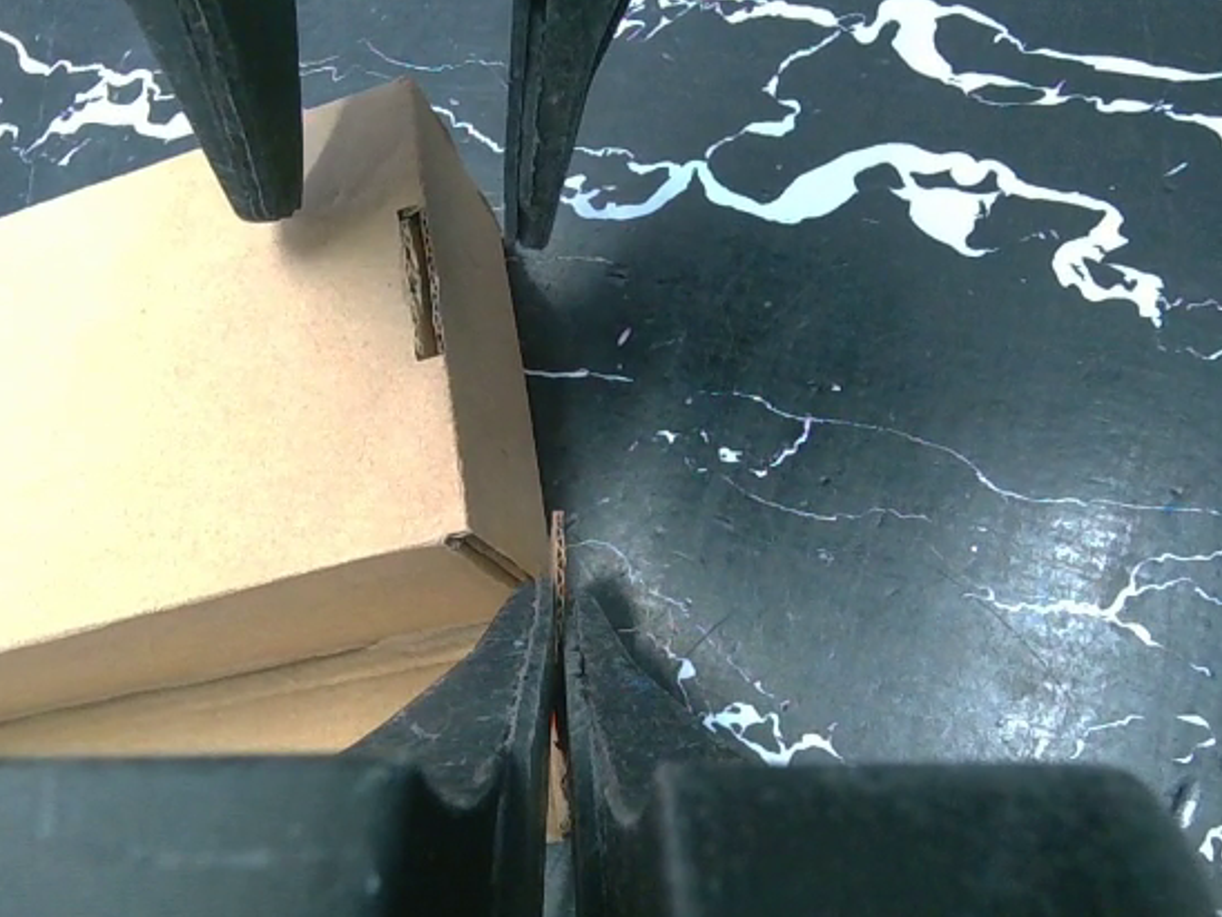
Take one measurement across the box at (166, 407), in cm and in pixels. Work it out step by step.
Physical span ≈ 10.0 cm
Endpoints: (117, 180), (225, 675)
Span in the image = √((225 − 117)² + (675 − 180)²) = 507 px
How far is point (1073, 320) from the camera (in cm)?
17.0
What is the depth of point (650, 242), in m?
0.198
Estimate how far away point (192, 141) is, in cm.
24.2
